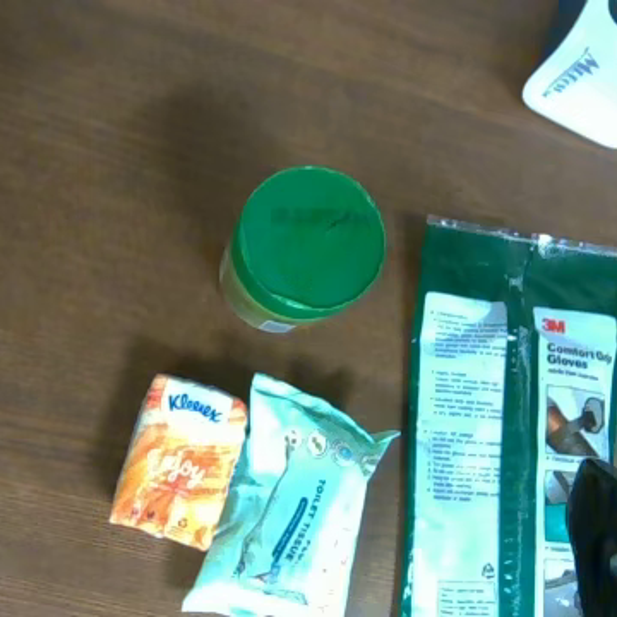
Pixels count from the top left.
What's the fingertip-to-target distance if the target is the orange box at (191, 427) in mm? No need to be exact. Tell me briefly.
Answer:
About 186 mm.
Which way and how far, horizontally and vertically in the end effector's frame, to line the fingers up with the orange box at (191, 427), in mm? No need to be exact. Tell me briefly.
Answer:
Go 33 mm to the left and 102 mm down.
